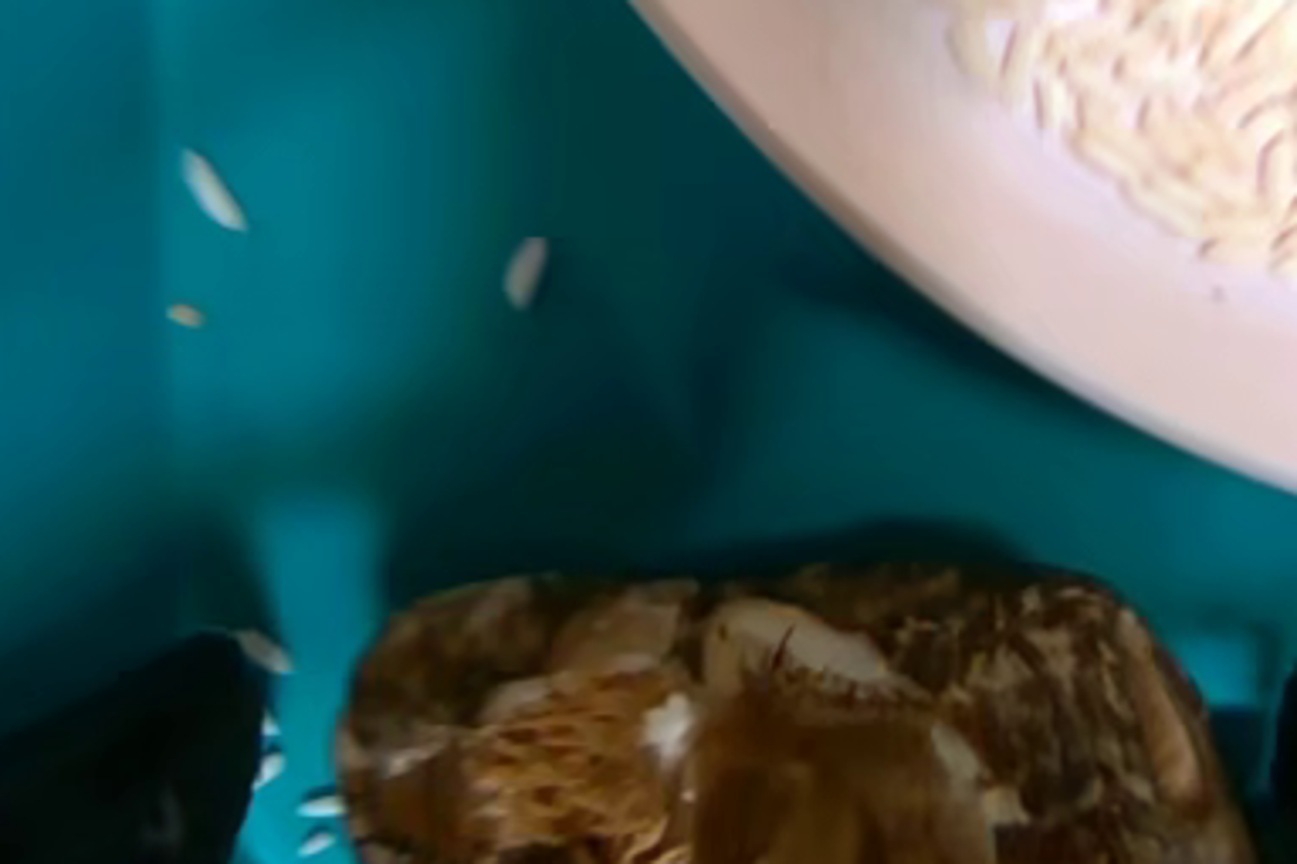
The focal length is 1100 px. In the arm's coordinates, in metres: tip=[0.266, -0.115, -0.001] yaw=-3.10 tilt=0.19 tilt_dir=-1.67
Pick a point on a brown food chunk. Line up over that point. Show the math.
Brown food chunk: at (767, 736)
Spot straight below the gripper: (760, 698)
Offset right in the image ~ 0.000 m
Offset up in the image ~ 0.006 m (measured parallel to the ground, though from here the point appears below the landing spot)
Image right, in the arm's axes = (cos(yaw), sin(yaw)) = (cos(-3.10), sin(-3.10)) = (-0.999, -0.042)
Image up, in the arm's axes = (-sin(yaw), cos(yaw)) = (0.042, -0.999)
Move = offset right * image right + offset up * image up = 0.000 * (-0.999, -0.042) + 0.006 * (0.042, -0.999) = (0.000, -0.006) m
Goal = tip + move = (0.266, -0.115) + (0.000, -0.006) = (0.266, -0.121) m
Length of the move = sqrt(0.000**2 + (-0.006)**2) = 0.006 m
Lined up before moving (within 0.02 m)? 0.006 < 0.02, so yes
